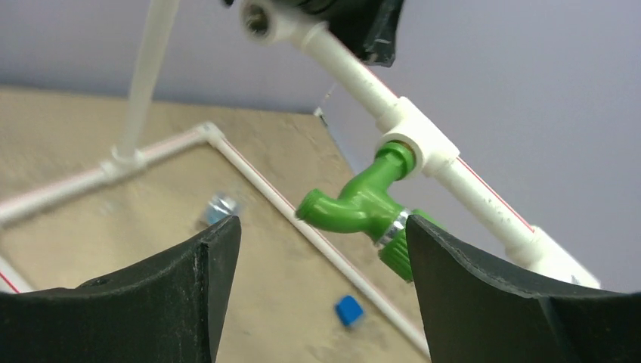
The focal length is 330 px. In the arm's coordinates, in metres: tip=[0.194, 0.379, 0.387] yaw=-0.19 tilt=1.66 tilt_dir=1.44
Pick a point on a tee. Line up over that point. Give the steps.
Tee: pixel (419, 144)
Where the gripper would land: below the picture
Gap right in the picture ≈ 0.070 m
Gap up in the picture ≈ 0.089 m
Picture right, in the arm's axes = (cos(yaw), sin(yaw)) = (cos(-0.19), sin(-0.19)) = (0.982, -0.189)
Picture up, in the arm's axes = (-sin(yaw), cos(yaw)) = (0.189, 0.982)
Move = gap right × picture right + gap up × picture up = 0.070 × (0.982, -0.189) + 0.089 × (0.189, 0.982) = (0.086, 0.074) m
Target = tip + move = (0.194, 0.379) + (0.086, 0.074) = (0.280, 0.453) m
Distance to move = √(0.086² + 0.074²) = 0.113 m
Already lined up (within 0.02 m)? 0.113 ≥ 0.02, so no
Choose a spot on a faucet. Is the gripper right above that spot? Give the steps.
Faucet: pixel (361, 203)
Where the gripper would land: below the picture
Gap right in the picture ≈ 0.031 m
Gap up in the picture ≈ 0.031 m
Picture right, in the arm's axes = (cos(yaw), sin(yaw)) = (cos(-0.19), sin(-0.19)) = (0.982, -0.189)
Picture up, in the arm's axes = (-sin(yaw), cos(yaw)) = (0.189, 0.982)
Move = gap right × picture right + gap up × picture up = 0.031 × (0.982, -0.189) + 0.031 × (0.189, 0.982) = (0.036, 0.025) m
Target = tip + move = (0.194, 0.379) + (0.036, 0.025) = (0.230, 0.404) m
Distance to move = √(0.036² + 0.025²) = 0.044 m
Lined up (within 0.02 m)? 0.044 ≥ 0.02, so no
